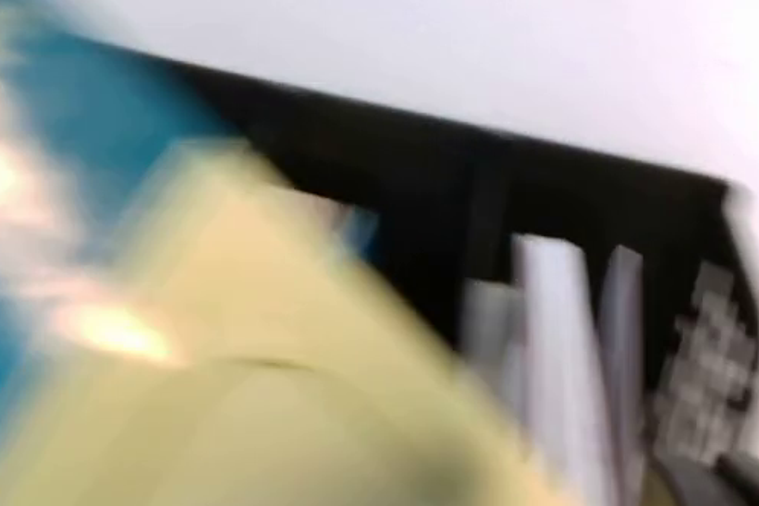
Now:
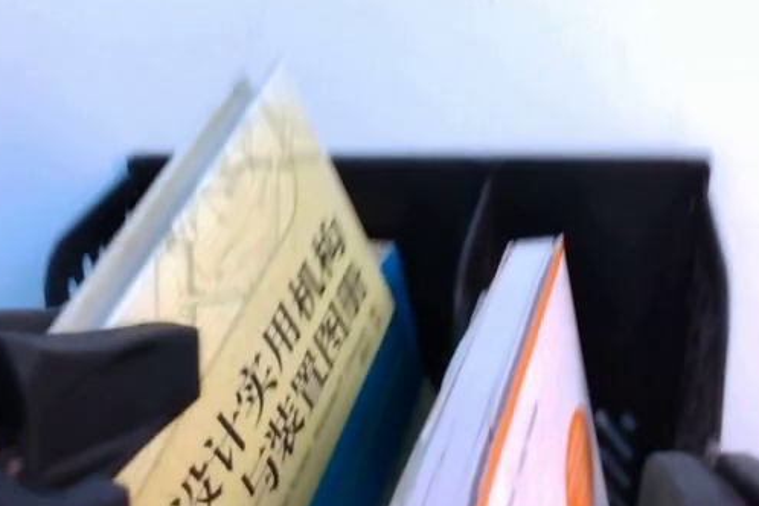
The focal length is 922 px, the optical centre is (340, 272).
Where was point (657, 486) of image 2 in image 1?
on the gripper
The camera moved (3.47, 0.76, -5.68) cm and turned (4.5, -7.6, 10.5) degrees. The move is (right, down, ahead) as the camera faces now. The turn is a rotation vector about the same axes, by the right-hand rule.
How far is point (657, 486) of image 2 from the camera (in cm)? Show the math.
Same point in image 1: it moves with the camera, so can't triangulate
Depth ≈ 11.0 cm
